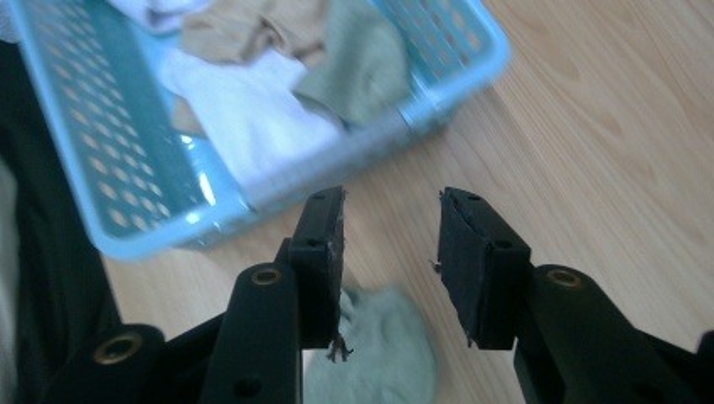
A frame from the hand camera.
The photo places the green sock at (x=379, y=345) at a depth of 8 in.
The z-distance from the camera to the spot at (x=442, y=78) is 9 in.
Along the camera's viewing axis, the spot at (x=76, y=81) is 8 in out.
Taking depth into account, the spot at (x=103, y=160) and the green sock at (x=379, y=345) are 7 in apart.
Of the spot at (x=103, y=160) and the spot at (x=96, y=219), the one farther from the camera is the spot at (x=103, y=160).
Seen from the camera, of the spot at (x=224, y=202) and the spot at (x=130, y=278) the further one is the spot at (x=130, y=278).
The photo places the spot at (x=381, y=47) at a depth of 9 in.
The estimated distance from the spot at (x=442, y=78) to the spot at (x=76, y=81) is 8 in.
